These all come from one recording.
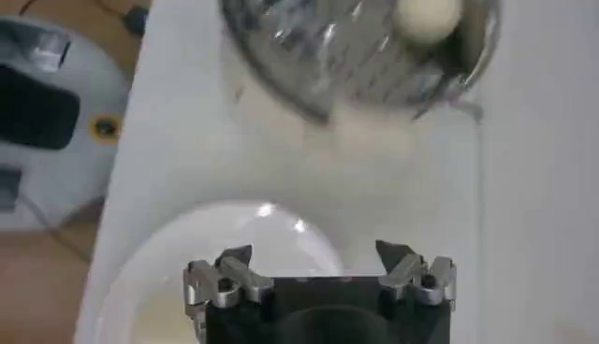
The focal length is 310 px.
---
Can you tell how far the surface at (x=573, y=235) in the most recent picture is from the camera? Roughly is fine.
Close to 21 inches.
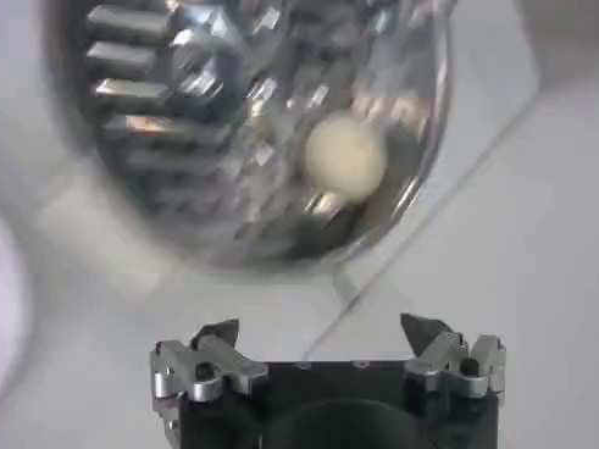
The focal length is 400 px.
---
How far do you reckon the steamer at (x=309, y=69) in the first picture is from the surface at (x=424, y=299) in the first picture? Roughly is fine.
Estimated: 10 inches.
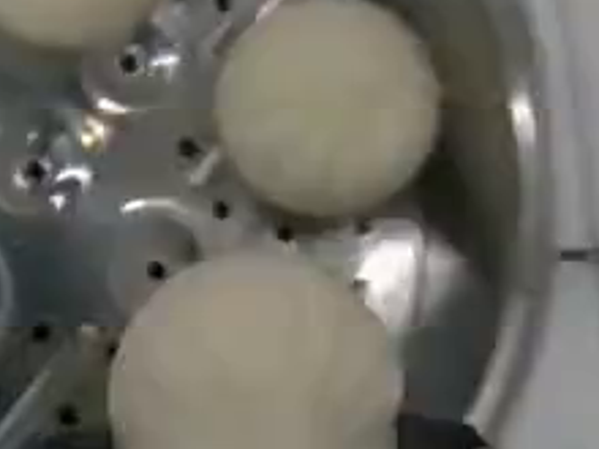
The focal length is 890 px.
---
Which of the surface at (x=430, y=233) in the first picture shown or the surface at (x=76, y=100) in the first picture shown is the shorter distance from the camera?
The surface at (x=430, y=233) in the first picture shown is nearer the lens.
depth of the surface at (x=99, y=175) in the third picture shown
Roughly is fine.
I'd say 11 inches.
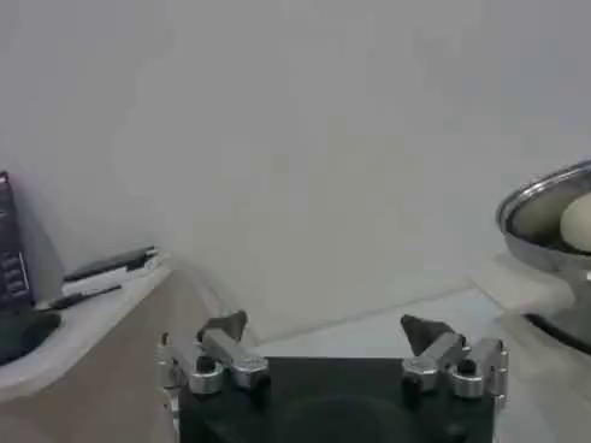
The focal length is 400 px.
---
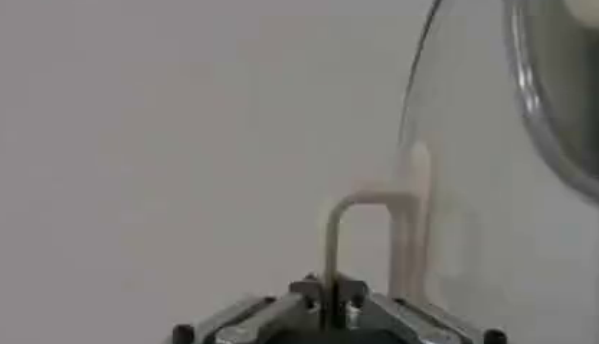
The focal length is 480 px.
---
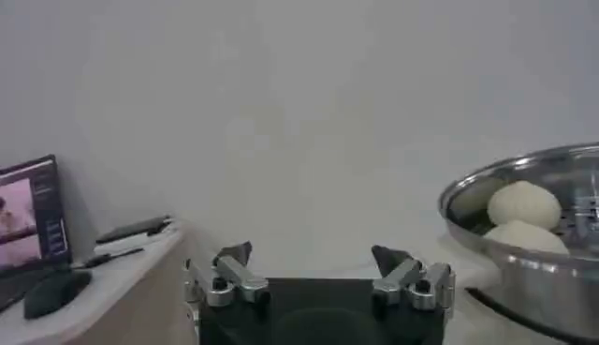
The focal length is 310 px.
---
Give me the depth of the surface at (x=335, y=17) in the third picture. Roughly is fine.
The camera is 11 inches from the surface at (x=335, y=17) in the third picture.
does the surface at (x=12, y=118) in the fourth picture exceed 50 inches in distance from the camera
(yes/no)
no
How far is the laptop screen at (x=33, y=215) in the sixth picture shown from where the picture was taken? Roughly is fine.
28 inches or so.
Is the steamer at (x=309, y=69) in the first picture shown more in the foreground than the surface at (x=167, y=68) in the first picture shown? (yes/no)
yes
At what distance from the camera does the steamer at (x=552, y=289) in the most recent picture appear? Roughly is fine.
Maybe 9 inches.
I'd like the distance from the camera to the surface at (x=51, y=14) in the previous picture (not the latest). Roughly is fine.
22 inches, roughly.
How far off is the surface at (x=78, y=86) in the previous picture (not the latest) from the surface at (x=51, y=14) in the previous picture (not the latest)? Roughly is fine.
3 inches or so.
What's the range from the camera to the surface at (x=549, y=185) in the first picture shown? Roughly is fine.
Its depth is about 22 inches.
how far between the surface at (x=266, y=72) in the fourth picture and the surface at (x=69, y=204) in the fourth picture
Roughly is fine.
The distance is about 17 inches.
